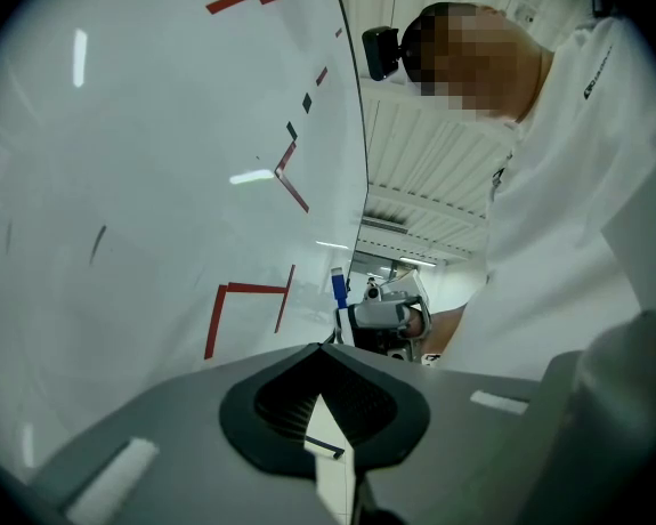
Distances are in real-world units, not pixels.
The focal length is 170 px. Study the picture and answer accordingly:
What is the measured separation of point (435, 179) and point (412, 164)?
1.463 ft

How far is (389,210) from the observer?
3456mm

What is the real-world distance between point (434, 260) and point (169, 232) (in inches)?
253.58

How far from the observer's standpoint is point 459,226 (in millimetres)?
3122

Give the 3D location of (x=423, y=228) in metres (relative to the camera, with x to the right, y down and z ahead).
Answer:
(2.272, -0.795, 3.769)

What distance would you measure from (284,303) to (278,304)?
19 millimetres

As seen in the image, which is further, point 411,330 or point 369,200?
point 369,200

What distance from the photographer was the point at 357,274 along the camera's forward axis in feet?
19.289

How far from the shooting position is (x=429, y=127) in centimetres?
141.6

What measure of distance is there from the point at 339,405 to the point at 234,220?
16.9 centimetres

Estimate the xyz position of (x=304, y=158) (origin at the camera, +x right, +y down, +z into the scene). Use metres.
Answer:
(-0.036, -0.163, 0.242)

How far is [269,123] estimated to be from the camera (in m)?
0.153

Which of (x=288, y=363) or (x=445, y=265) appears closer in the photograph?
(x=288, y=363)

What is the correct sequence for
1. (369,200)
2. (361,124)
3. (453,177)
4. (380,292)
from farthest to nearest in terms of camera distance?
(369,200)
(453,177)
(361,124)
(380,292)

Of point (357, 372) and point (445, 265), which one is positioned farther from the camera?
point (445, 265)

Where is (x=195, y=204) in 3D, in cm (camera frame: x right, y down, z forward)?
(-10.0, -4.4, 10.7)

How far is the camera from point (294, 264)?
0.296 metres

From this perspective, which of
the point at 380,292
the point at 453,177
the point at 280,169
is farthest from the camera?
the point at 453,177

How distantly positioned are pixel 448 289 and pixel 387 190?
396.4cm

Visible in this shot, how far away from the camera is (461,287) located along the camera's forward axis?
427.8cm

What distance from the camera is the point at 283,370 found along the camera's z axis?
7.3 centimetres

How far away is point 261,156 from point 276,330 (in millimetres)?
261

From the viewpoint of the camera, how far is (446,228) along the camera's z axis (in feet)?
11.120
